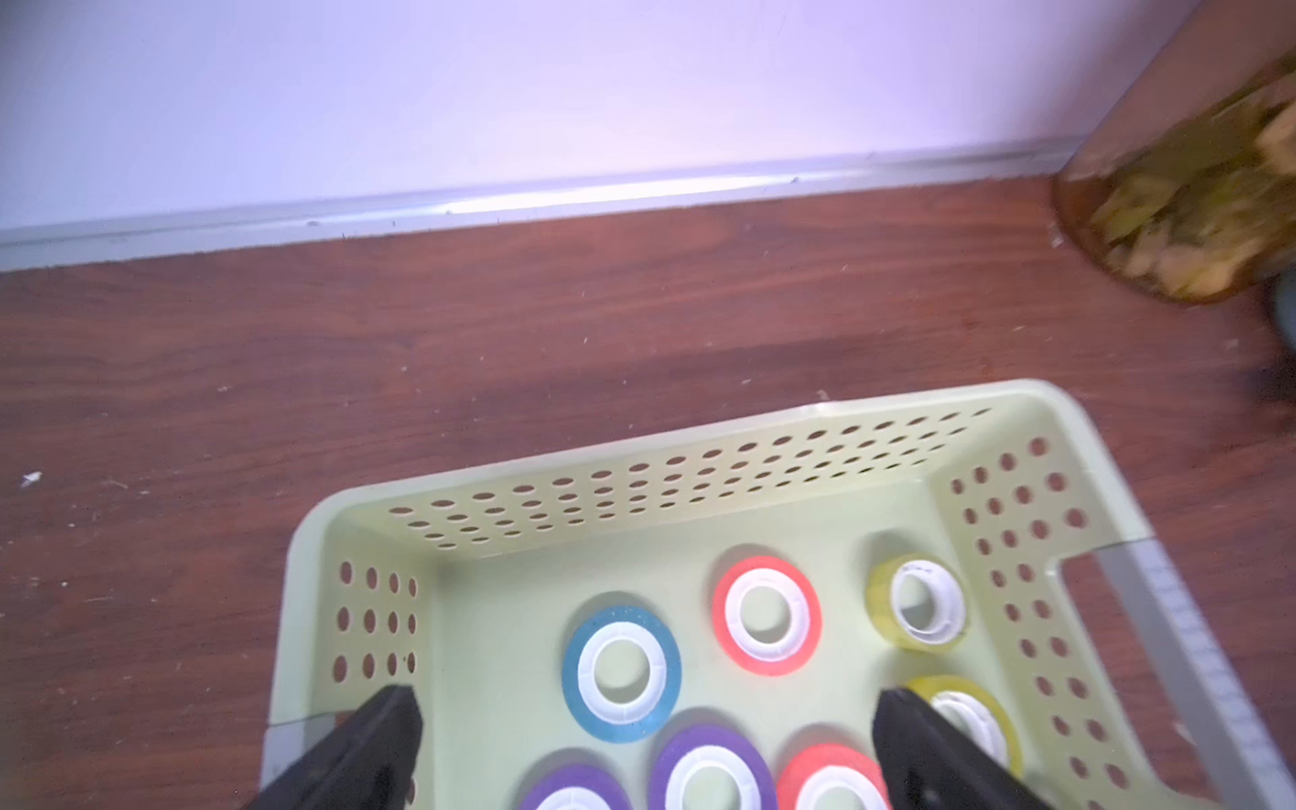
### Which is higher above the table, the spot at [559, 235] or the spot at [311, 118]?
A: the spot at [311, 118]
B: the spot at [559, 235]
A

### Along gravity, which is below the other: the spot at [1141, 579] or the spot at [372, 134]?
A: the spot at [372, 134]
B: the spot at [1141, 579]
A

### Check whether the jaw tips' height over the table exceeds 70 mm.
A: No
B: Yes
B

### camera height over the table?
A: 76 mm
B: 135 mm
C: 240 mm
C

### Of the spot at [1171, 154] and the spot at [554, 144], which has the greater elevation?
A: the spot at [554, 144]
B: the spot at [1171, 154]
B

